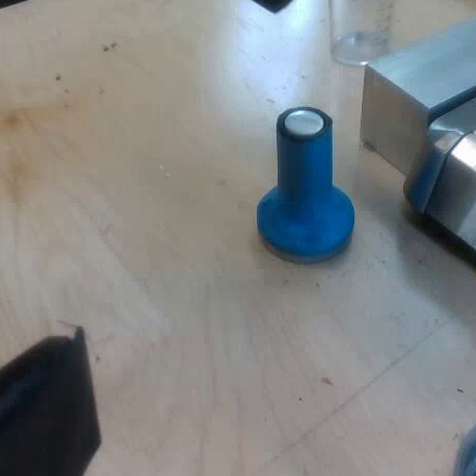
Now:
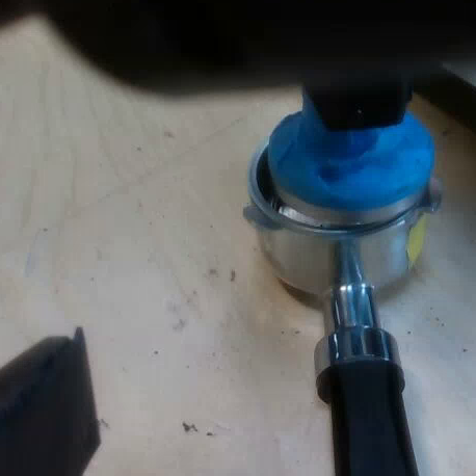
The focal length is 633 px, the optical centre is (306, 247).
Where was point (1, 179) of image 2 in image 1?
[173, 433]
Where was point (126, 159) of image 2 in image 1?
[287, 411]
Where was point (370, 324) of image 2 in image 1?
out of view
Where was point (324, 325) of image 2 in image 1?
out of view
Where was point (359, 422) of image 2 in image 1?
out of view
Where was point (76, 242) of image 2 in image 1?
out of view
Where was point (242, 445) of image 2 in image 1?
out of view
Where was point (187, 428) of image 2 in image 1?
out of view
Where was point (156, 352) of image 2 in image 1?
out of view
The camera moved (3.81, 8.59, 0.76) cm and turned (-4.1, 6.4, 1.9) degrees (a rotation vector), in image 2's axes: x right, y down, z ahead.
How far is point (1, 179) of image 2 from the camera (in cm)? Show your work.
Match in image 1: (173, 433)
Lens distortion: small
Corrected for the turn = (173, 433) rotated by (4.1, -6.4, -1.9) degrees = (106, 395)
Disparity in y = 395 - 179 = 216 px
Pixels from centre = 395 - 247 = 148 px
Depth = (focal length * move down - pixels from centre * move ahead) / disparity = (633 * 8.59 - 148 * 0.76) / 216 = (5437.47 - 112.48) / 216 = 5324.99 / 216 = 24.7 cm
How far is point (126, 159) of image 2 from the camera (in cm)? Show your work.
Match in image 1: (287, 411)
Lens distortion: small
Corrected for the turn = (287, 411) rotated by (4.1, -6.4, -1.9) degrees = (221, 366)
Disparity in y = 366 - 159 = 207 px
Pixels from centre = 366 - 247 = 119 px
Depth = (focal length * move down - pixels from centre * move ahead) / disparity = (633 * 8.59 - 119 * 0.76) / 207 = (5437.47 - 90.44) / 207 = 5347.03 / 207 = 25.8 cm
